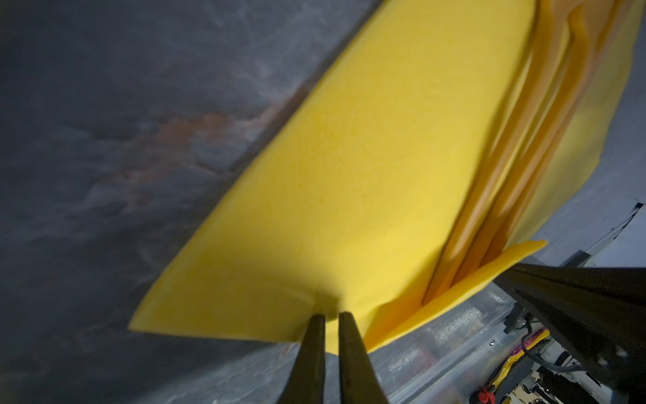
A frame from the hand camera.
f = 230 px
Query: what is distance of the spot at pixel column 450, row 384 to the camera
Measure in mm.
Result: 342
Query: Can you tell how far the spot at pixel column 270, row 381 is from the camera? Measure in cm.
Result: 10.3
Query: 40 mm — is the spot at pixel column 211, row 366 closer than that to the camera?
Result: no
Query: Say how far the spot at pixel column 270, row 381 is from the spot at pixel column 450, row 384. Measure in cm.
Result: 36.8
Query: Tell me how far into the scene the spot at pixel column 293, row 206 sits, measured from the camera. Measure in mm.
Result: 62
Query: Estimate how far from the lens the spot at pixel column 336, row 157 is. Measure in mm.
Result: 61
